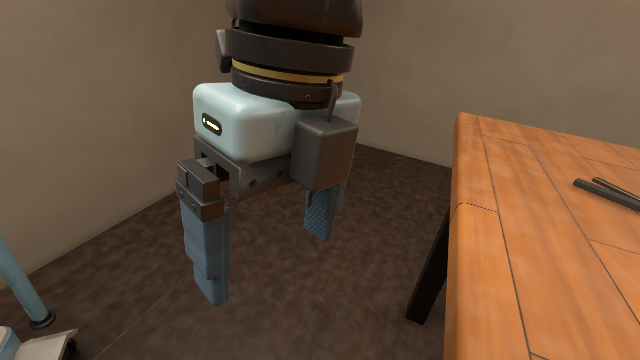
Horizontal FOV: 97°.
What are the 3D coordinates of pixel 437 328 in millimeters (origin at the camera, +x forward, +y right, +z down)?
(1083, 448, 567)

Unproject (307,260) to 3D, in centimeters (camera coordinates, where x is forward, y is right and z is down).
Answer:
(130.5, -5.7, 37.0)

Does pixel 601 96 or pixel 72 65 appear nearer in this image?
pixel 72 65

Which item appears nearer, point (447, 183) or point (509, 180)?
point (509, 180)

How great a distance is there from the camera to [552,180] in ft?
1.598

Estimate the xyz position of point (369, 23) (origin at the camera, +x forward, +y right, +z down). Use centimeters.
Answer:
(213.1, 37.2, -117.5)

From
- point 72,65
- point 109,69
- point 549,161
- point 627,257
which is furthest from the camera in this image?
point 109,69

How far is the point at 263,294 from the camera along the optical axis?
112.6 centimetres

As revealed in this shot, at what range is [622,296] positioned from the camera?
0.901ft

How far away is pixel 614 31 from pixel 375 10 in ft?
4.669

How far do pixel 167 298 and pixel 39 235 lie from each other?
550mm

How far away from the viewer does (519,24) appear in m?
1.797

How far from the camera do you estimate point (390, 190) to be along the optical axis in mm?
1928

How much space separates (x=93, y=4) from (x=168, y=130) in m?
0.593

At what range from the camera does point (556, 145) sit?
0.656 meters

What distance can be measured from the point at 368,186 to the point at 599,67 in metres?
1.574

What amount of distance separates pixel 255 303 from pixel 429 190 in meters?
1.413

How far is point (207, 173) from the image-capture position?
5.73 inches

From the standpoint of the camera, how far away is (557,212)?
397 mm

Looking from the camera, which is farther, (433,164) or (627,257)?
(433,164)

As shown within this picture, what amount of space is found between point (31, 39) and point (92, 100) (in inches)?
9.92

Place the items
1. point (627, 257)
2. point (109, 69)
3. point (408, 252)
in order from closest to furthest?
point (627, 257)
point (109, 69)
point (408, 252)

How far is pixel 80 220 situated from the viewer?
3.958ft
